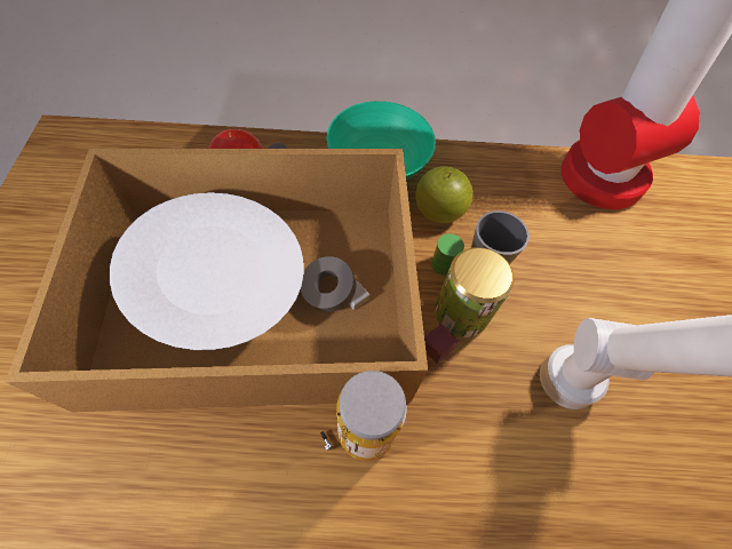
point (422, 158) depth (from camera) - 71.1 centimetres
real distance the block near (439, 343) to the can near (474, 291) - 9.0 centimetres
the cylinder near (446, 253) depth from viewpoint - 59.7 centimetres
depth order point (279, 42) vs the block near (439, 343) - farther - point (279, 42)
